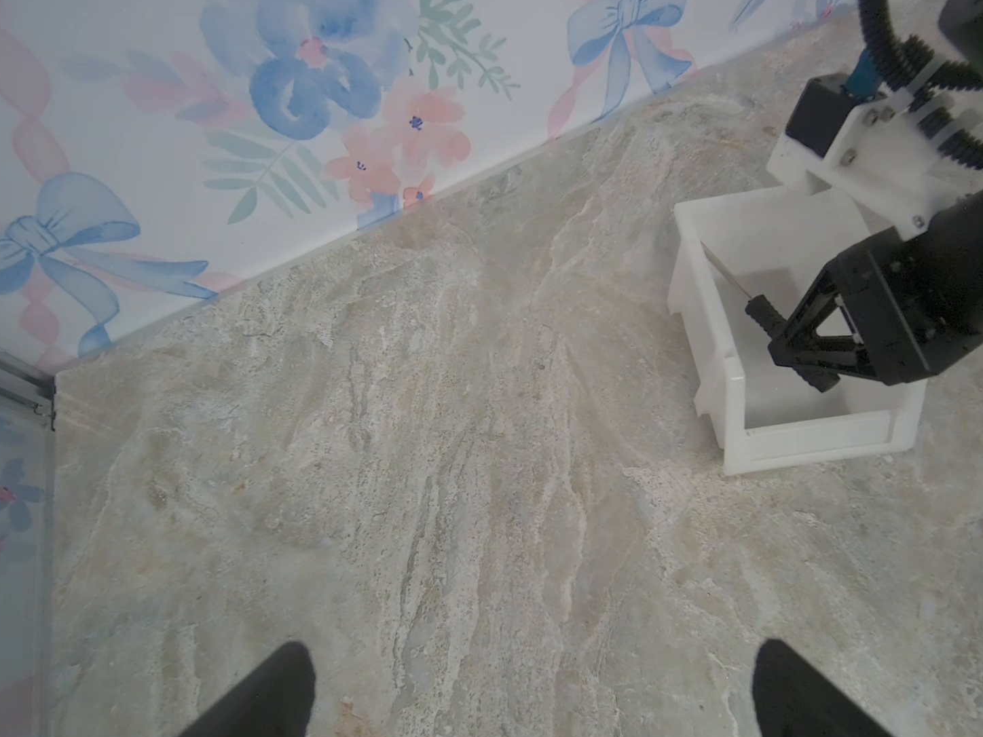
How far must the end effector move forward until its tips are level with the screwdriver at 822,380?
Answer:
Still 7.6 in.
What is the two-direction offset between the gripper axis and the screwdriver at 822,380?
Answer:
It's 6.9 in right and 1.2 in down.
